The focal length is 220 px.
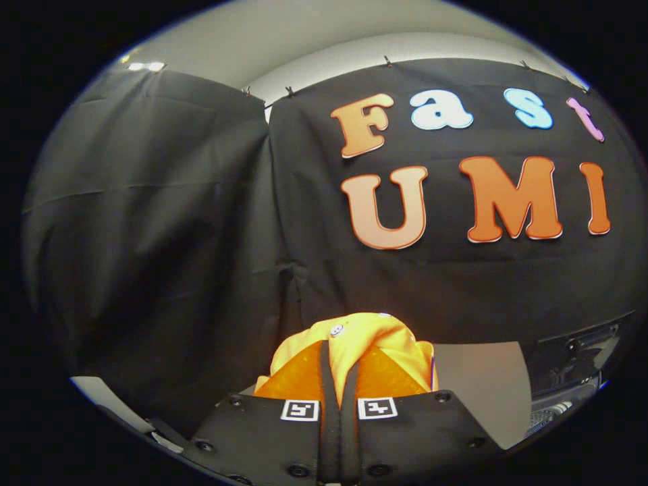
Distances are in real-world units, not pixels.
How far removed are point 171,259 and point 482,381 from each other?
31.03 inches

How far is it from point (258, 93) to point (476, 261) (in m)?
1.39

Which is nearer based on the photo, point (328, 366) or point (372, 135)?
point (328, 366)

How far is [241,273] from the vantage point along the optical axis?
28.82 inches

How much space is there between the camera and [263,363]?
72.3cm

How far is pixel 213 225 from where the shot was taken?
2.111 ft

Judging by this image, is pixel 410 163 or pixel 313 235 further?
pixel 313 235

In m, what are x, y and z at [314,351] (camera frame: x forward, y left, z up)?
(0.113, 0.007, -0.073)

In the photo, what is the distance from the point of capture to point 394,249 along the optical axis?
740 millimetres

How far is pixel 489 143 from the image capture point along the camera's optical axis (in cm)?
50.3

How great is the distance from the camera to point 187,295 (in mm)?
555

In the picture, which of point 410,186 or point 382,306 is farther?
point 382,306

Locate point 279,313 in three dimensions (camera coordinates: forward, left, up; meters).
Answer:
(0.821, 0.182, -0.323)

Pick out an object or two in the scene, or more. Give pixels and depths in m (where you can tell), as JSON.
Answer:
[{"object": "bunched yellow fabric garment", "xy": [368, 338], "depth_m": 0.116}, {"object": "grey panel", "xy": [494, 389]}]

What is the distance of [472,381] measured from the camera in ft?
0.66

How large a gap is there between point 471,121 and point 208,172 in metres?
0.95

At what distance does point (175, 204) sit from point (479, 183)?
37.03 inches

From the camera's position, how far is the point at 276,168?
34.27 inches
